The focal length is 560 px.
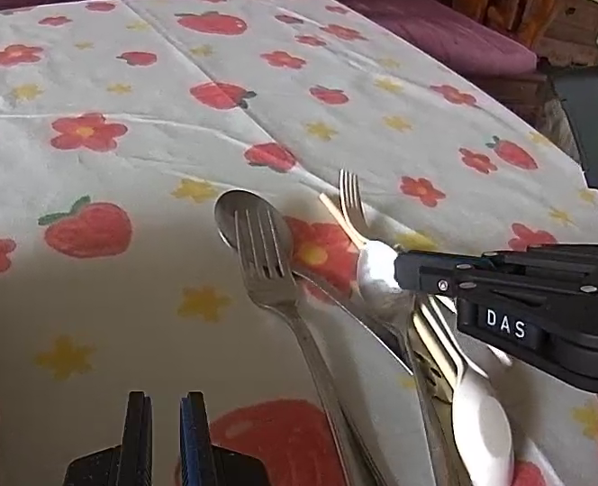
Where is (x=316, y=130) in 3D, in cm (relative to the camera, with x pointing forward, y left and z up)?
(42.4, -1.5, 8.6)

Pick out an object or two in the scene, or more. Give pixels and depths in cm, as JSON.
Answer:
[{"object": "cream spoon", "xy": [483, 425], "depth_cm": 22.7}, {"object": "metal fork", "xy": [307, 343], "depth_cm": 25.9}]

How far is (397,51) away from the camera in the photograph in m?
0.631

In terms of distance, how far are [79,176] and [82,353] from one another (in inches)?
5.41

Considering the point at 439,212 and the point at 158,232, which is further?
the point at 439,212

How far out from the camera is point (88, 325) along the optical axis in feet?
0.778

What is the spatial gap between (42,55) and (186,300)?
32.6cm

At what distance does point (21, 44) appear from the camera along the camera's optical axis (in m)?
0.462

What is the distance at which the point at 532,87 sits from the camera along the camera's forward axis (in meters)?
1.244

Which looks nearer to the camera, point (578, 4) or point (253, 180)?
point (253, 180)

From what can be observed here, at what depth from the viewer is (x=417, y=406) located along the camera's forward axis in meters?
0.247

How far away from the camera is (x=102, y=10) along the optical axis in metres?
0.567

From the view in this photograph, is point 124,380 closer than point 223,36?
Yes

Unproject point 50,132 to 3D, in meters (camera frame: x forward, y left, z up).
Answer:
(0.352, 0.169, 0.080)

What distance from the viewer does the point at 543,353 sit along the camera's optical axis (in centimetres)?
18.3

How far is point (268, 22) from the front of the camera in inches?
24.20

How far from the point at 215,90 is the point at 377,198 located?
0.171 m

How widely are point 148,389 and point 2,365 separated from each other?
2.56 inches
